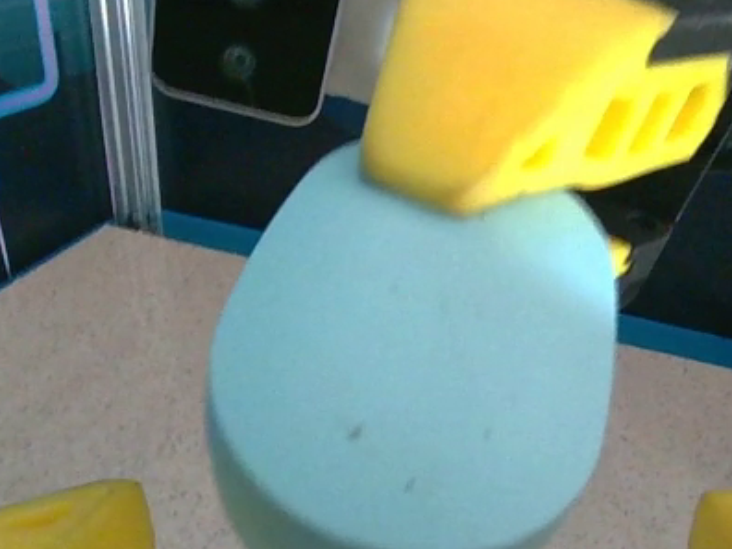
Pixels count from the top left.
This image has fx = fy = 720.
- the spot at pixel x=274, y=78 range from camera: 166 mm
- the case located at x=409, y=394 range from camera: 64 mm
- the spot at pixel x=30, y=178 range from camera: 696 mm
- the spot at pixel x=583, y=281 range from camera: 77 mm
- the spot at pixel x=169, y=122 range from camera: 786 mm
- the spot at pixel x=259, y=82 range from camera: 167 mm
